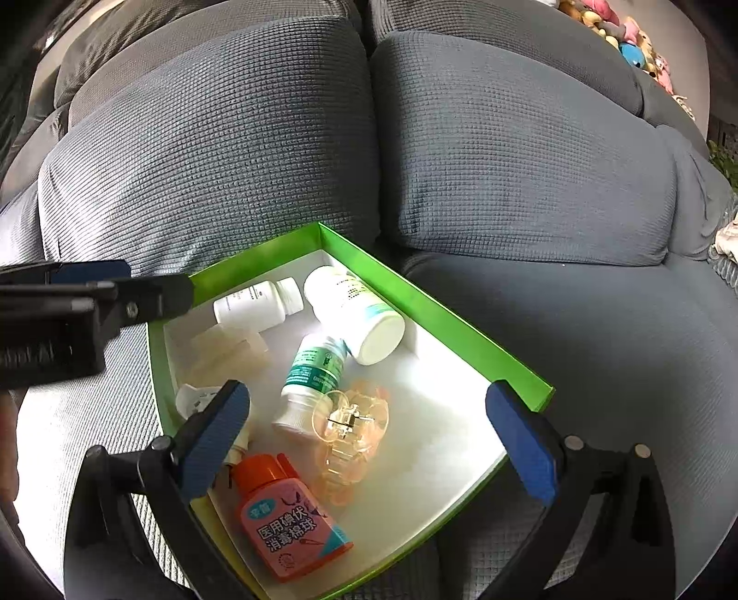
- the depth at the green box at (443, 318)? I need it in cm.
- I'd estimate 18.6 cm.
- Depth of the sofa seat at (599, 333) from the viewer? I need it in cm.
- Somewhere near 24.3 cm.
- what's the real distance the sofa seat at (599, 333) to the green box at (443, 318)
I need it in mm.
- Somewhere around 221 mm.
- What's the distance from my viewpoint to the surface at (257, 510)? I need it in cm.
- The depth is 11.2 cm.
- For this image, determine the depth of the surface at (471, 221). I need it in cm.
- It's 32.7 cm away.
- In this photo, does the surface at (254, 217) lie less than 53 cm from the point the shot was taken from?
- Yes.
